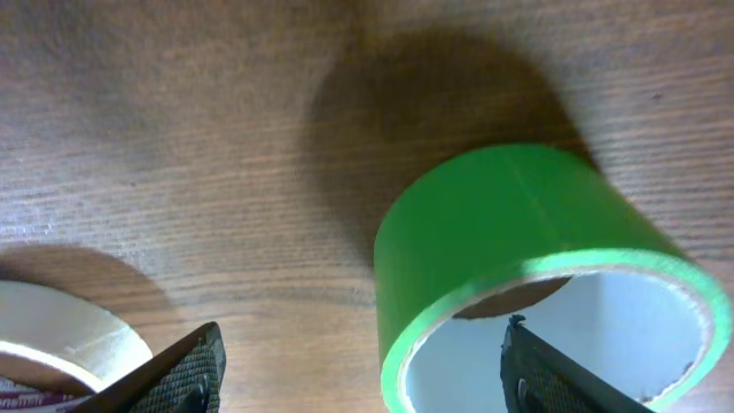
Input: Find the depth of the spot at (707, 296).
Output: Estimated at 0.084 metres.
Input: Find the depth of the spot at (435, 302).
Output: Estimated at 0.083 metres.
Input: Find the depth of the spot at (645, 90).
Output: Estimated at 0.108 metres.
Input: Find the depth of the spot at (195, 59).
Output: Estimated at 0.100 metres.
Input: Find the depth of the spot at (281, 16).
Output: Estimated at 0.095 metres.
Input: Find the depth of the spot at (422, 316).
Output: Estimated at 0.085 metres.
